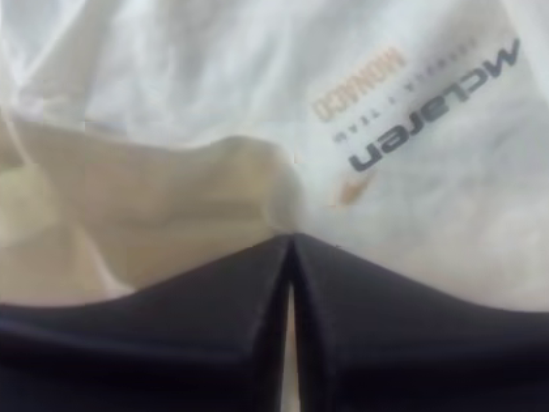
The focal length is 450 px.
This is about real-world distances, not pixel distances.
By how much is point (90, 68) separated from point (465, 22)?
0.514 ft

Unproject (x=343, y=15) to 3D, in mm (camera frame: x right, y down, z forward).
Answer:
(25, -70, 154)

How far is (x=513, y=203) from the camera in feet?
0.464

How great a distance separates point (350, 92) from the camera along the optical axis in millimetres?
155

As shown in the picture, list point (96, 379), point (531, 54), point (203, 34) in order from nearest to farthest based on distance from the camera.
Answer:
point (96, 379) → point (531, 54) → point (203, 34)

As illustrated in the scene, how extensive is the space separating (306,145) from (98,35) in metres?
0.108

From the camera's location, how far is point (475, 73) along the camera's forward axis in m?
0.141

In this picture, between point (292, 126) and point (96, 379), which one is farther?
point (292, 126)

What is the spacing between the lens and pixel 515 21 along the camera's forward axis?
13.2 cm

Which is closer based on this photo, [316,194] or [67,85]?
[316,194]

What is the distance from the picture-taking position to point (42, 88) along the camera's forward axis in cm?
18.4

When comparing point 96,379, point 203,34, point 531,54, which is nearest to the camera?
point 96,379

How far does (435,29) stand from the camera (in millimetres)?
145

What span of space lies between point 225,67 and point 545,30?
120mm

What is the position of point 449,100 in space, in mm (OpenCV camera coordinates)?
(60, -35, 144)

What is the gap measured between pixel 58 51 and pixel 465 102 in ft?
0.580

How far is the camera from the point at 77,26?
0.602ft

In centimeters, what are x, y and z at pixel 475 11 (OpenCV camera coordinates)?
(7.3, -6.9, 14.0)

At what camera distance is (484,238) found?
5.76 inches

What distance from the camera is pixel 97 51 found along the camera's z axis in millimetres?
181
